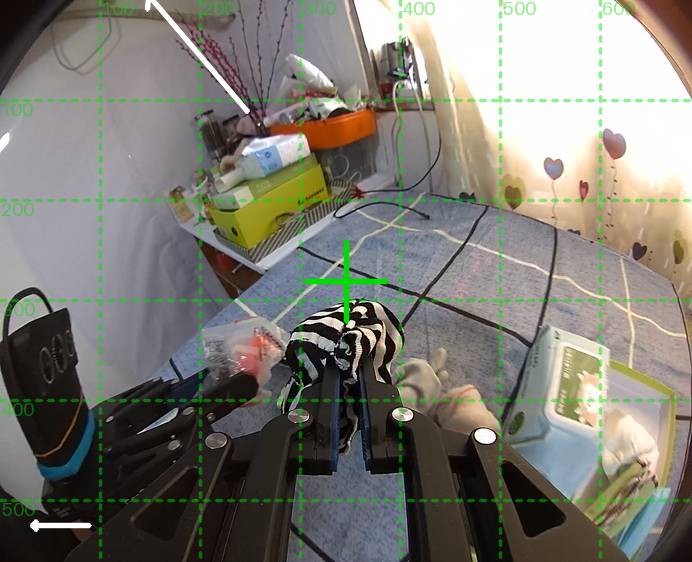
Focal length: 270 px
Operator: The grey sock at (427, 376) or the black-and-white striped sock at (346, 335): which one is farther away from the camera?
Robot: The grey sock.
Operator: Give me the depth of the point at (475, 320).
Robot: 303 millimetres.
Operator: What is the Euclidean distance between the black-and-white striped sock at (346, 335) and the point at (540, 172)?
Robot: 527 millimetres.
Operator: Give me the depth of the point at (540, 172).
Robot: 374 millimetres.
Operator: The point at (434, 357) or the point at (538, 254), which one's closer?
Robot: The point at (434, 357).
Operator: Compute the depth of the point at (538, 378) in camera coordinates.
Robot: 192 millimetres.
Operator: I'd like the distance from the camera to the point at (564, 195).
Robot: 372 millimetres.
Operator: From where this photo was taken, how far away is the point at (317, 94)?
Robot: 569 millimetres.
